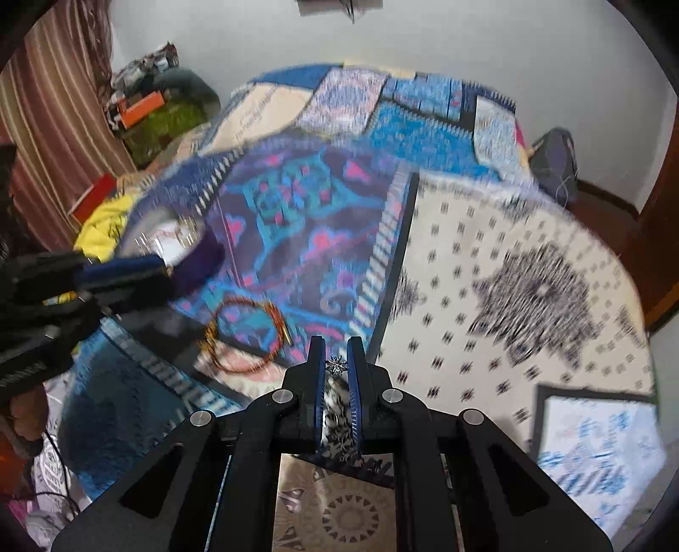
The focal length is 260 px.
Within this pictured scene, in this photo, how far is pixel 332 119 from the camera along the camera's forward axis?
1.574ft

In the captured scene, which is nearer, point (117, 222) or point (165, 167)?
point (117, 222)

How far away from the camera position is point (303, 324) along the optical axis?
17.6cm

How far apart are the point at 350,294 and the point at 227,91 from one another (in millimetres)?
1786

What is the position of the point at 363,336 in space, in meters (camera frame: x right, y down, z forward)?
(0.021, 0.036, 0.167)

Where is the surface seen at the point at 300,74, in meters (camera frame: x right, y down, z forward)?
(-0.086, -0.576, 0.559)

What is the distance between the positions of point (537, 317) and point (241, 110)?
0.680 meters

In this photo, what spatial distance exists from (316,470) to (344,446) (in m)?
0.021

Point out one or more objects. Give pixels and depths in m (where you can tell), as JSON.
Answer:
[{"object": "patchwork bedspread", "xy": [488, 238], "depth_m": 0.184}, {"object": "small silver star-shaped trinket", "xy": [336, 365], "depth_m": 0.151}, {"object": "orange bracelet", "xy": [246, 336]}]

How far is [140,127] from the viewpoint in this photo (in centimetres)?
106.6

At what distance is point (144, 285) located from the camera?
0.352 ft

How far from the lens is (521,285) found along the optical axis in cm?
14.0

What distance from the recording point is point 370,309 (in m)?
0.177

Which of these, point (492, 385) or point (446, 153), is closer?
point (492, 385)

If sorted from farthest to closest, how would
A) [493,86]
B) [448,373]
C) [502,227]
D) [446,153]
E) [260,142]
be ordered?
[493,86] > [446,153] > [260,142] > [502,227] > [448,373]

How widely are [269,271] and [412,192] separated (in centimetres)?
13.6

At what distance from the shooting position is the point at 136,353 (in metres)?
0.162

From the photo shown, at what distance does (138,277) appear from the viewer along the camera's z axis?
0.346 feet
